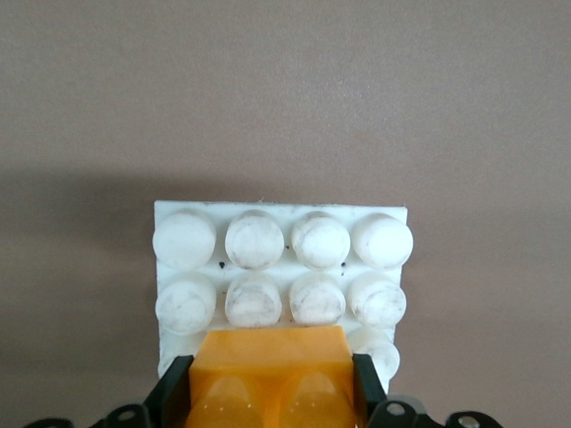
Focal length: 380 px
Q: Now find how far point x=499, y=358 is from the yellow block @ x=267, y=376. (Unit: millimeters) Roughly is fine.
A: 167mm
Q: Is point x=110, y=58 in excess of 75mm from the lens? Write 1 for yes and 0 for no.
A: 1
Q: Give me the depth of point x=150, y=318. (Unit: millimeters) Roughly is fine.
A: 198mm
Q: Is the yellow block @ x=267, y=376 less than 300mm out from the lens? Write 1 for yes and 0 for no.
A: 1
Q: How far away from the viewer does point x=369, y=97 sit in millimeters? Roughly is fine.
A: 189mm
